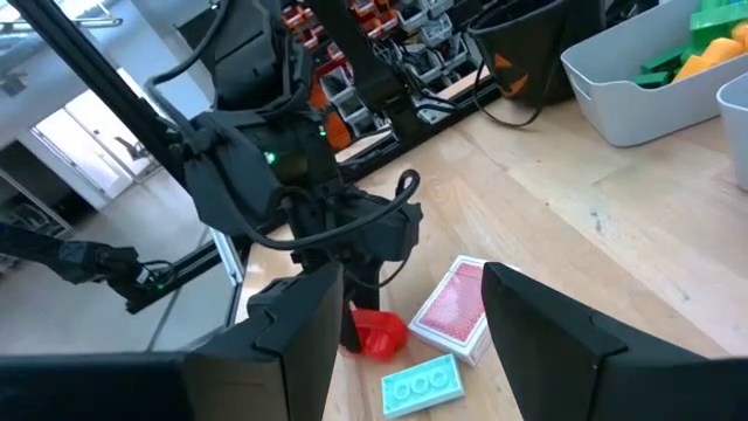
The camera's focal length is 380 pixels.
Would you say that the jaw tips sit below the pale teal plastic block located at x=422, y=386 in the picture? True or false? False
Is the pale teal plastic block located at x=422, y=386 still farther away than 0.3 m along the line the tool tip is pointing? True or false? False
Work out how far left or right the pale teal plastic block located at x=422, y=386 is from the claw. Right: 0.026 m
